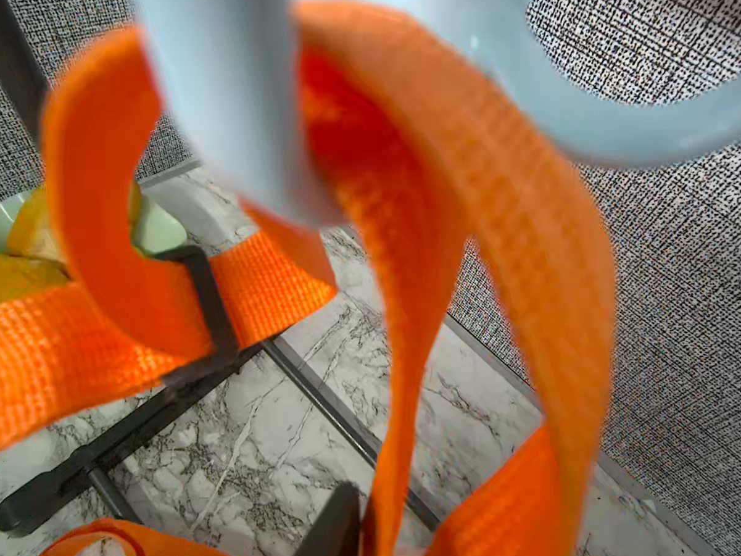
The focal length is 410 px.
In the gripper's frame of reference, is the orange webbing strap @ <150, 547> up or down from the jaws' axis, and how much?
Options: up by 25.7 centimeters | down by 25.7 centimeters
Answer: down by 25.7 centimeters
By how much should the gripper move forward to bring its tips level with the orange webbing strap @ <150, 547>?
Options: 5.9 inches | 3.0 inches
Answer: 5.9 inches
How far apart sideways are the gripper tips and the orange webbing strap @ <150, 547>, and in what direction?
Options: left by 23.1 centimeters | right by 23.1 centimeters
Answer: left by 23.1 centimeters
